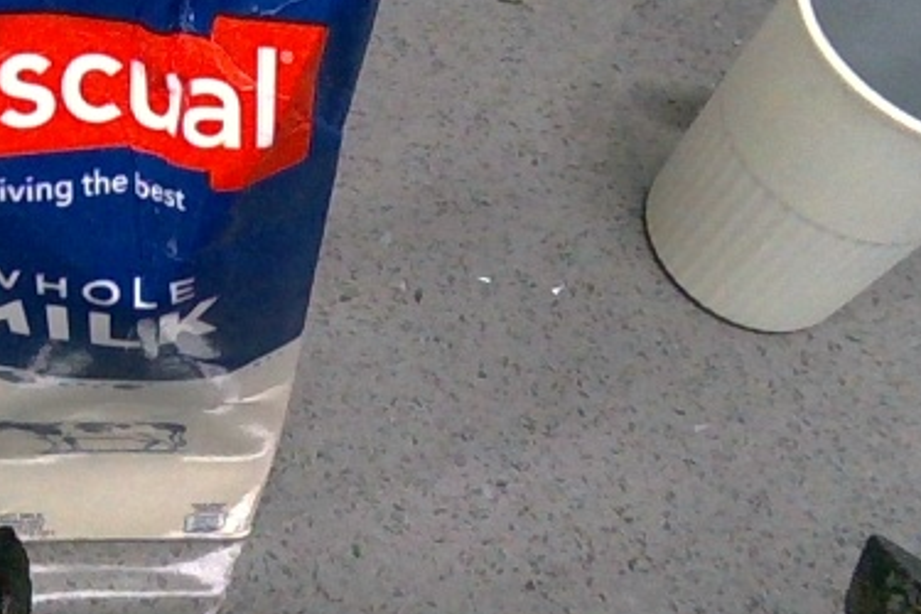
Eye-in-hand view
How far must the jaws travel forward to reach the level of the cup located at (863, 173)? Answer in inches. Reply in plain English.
The approach-axis offset between the TCP and the cup located at (863, 173) is 6.9 inches.

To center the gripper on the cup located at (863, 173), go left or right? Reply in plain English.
In the photo, the cup located at (863, 173) is found to the right of the gripper.

